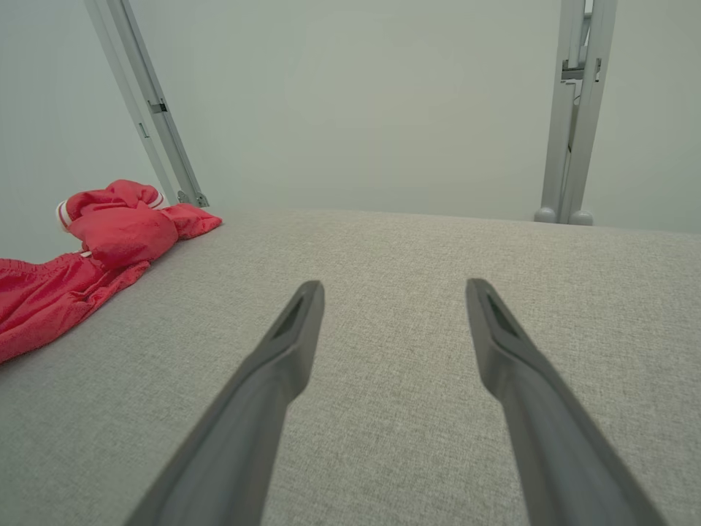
the garment at [54, 277] depth	15.2 inches.
the spot at pixel [299, 468] depth	7.6 inches.
the spot at pixel [405, 253] depth	14.0 inches.
the spot at pixel [499, 69] depth	24.2 inches.
the spot at pixel [159, 117] depth	39.1 inches.
the spot at pixel [95, 329] depth	13.3 inches.
lens-to-spot at pixel [295, 114] distance	33.7 inches.
the spot at pixel [295, 114] to the garment at [54, 277] straight line	24.4 inches.
